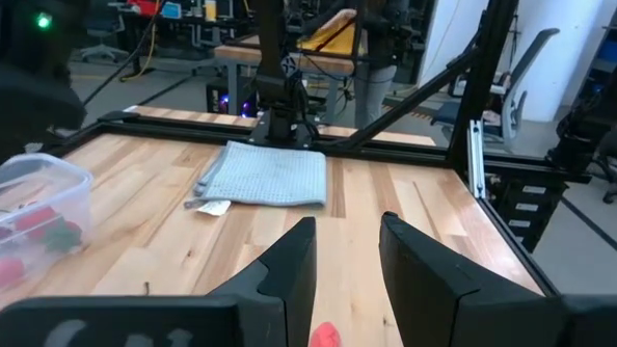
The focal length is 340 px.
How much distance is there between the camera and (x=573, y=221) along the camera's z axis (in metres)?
2.341

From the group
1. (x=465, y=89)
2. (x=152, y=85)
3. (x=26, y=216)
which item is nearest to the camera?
(x=26, y=216)

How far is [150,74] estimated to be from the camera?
463.8 centimetres

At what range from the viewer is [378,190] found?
60.1 cm

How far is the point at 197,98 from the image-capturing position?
3.790 meters

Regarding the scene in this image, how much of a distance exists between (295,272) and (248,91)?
2.373m

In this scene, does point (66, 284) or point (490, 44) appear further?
point (490, 44)

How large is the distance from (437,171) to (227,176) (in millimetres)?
424

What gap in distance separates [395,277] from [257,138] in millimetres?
628

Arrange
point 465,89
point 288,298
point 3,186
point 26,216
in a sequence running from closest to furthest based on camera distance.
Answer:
point 288,298 → point 26,216 → point 3,186 → point 465,89

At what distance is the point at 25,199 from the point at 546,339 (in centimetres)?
53.4

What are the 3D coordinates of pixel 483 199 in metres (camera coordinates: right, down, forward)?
(0.318, 0.048, 0.603)

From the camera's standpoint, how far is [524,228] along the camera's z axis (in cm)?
75.7

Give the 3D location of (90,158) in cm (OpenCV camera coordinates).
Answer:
(-39.2, -2.7, 60.9)

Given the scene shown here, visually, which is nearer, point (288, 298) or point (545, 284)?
point (288, 298)

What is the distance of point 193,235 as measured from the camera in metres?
0.445

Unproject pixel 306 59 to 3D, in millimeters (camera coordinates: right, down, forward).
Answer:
(-8, -663, 1960)

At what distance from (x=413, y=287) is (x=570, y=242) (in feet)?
8.663

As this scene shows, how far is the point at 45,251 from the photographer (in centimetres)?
35.7

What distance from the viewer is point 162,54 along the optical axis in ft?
15.402

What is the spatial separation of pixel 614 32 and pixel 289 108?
222.20 inches

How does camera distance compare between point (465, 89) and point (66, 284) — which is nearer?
point (66, 284)

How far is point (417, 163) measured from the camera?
0.713 meters
